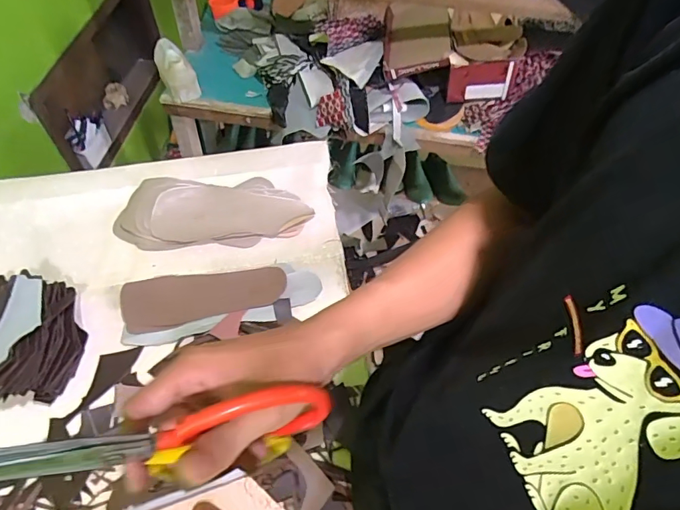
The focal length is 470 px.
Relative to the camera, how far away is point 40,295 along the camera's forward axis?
58.5 centimetres

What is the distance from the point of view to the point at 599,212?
9.32 inches

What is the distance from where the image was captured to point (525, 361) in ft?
0.884

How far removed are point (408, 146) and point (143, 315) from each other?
696mm

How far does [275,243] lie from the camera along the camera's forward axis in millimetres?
767

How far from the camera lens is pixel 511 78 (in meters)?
1.065

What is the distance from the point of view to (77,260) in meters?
0.723

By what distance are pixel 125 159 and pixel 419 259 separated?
1.447 metres

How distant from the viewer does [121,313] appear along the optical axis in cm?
67.2

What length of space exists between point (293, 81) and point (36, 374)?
2.570ft

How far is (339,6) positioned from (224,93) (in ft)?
1.199

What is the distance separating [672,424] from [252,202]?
2.204 feet

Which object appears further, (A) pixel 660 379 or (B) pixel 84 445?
(B) pixel 84 445

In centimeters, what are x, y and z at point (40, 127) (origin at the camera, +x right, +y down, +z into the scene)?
(-76.1, -32.6, 113.8)

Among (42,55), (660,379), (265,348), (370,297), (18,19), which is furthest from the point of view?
(42,55)

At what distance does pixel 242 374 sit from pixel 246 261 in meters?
0.484

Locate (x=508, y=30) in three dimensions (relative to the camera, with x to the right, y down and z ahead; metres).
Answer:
(0.367, -0.496, 1.066)

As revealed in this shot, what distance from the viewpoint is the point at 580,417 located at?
0.242 metres

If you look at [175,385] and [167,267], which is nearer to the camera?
[175,385]

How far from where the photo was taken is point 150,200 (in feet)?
2.468

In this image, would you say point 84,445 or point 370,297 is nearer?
point 84,445

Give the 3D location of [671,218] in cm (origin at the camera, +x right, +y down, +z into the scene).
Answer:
(13.3, -1.5, 20.1)

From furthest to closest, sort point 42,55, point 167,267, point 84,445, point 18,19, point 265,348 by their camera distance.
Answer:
point 42,55
point 18,19
point 167,267
point 265,348
point 84,445
